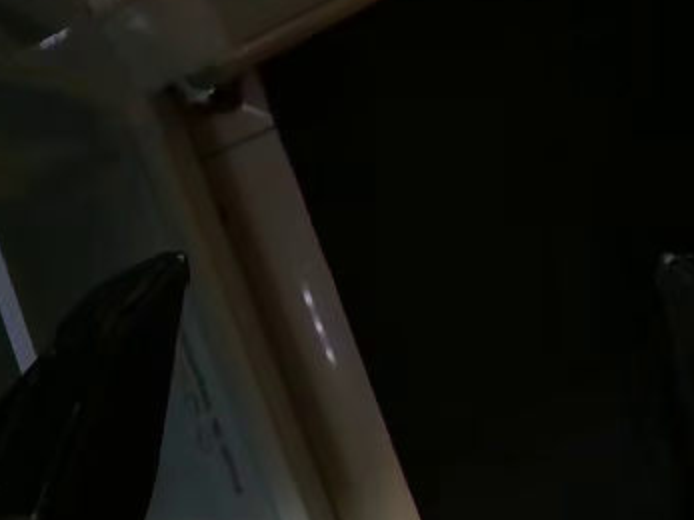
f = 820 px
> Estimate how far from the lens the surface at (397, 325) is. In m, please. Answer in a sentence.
I'd estimate 0.65 m.
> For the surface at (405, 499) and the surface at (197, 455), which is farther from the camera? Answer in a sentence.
The surface at (405, 499) sits farther back.
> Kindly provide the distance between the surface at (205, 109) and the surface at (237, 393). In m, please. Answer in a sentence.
It's about 0.23 m.
